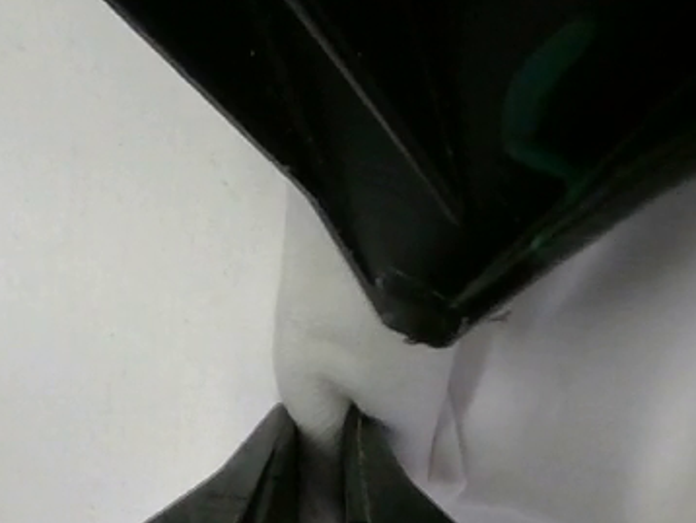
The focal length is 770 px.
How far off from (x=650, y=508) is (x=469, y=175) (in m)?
0.095

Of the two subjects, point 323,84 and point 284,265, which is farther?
point 284,265

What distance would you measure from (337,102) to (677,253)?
2.85 inches

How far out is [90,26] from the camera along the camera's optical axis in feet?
0.523

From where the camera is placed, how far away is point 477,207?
82 mm

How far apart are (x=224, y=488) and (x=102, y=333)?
0.317 ft

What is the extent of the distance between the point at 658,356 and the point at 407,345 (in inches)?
1.74

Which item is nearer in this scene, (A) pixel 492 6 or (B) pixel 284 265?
(A) pixel 492 6

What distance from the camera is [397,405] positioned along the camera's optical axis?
5.44 inches

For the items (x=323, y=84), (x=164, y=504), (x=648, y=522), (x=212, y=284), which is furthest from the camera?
(x=164, y=504)

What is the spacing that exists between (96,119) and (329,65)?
0.099 metres

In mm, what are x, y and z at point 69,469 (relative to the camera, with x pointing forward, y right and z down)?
(203, -76, 56)

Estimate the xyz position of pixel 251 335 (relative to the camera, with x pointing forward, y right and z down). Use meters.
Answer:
(0.166, -0.021, 0.016)

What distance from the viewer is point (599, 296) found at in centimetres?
13.5

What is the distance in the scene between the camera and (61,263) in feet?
0.596

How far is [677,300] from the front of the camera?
13.0 centimetres

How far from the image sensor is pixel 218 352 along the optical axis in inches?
6.75

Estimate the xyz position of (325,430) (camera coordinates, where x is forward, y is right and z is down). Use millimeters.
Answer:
(136, -4, 31)

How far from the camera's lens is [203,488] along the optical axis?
98mm

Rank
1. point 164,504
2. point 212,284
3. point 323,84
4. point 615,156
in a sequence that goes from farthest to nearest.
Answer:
1. point 164,504
2. point 212,284
3. point 323,84
4. point 615,156

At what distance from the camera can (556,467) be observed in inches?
5.76

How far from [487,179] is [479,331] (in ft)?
0.230

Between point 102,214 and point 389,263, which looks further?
point 102,214
